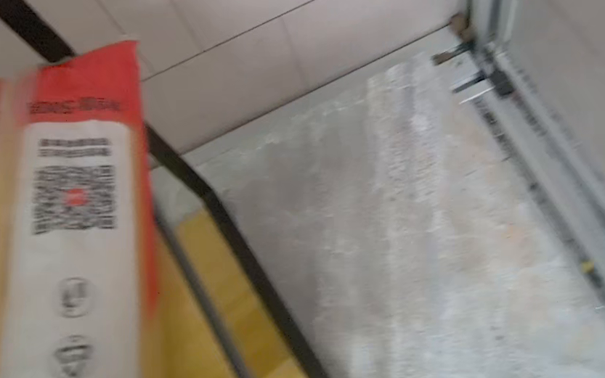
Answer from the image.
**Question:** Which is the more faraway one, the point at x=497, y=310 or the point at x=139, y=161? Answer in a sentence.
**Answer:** I'd go with the point at x=497, y=310.

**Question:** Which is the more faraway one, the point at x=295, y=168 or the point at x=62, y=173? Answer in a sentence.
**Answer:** I'd go with the point at x=295, y=168.

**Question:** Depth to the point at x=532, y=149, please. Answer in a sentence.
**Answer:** It's 361 mm away.

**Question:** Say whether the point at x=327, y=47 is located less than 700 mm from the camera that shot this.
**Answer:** yes

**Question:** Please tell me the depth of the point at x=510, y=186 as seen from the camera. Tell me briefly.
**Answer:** About 331 mm from the camera.

